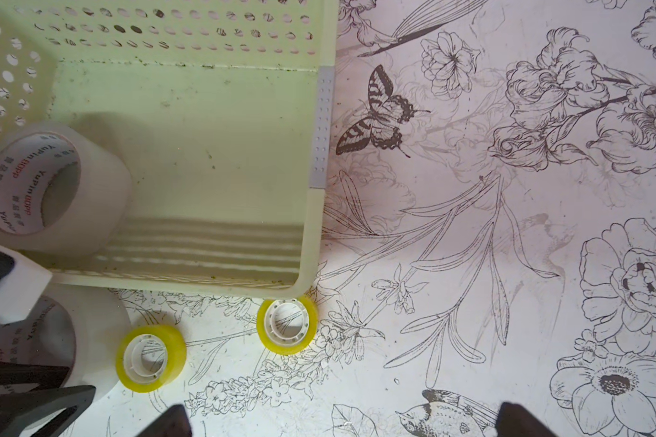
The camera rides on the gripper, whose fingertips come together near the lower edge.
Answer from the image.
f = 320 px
### what's the side-to-side gap from the fingers to the pale yellow-green storage box at (203, 149)
5.2in to the left.

### fingertips to the pale yellow-green storage box at (203, 149), forward component along the tool axis only?
9.2in.

### In the gripper's own frame, where vertically is the pale yellow-green storage box at (203, 149) compared with the gripper's line of pointing?
1.1in up.

